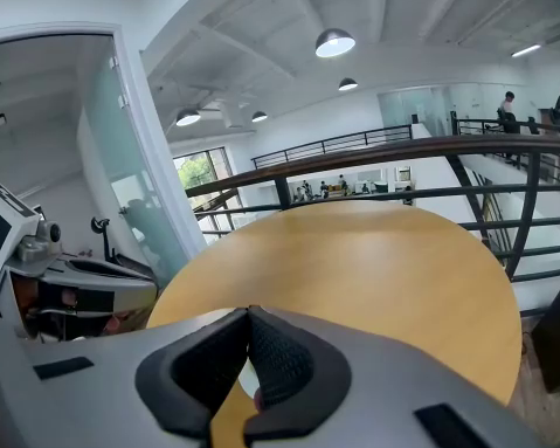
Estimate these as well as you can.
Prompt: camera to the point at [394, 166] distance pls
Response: About 4.91 metres from the camera.

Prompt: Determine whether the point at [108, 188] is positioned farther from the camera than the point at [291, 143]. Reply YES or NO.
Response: NO.

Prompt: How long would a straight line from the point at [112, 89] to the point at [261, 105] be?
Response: approx 5.84 metres

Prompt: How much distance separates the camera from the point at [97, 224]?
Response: It's about 1.24 metres away.

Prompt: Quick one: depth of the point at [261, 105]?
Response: About 5.53 metres from the camera.

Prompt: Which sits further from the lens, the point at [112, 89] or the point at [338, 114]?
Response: It's the point at [338, 114].

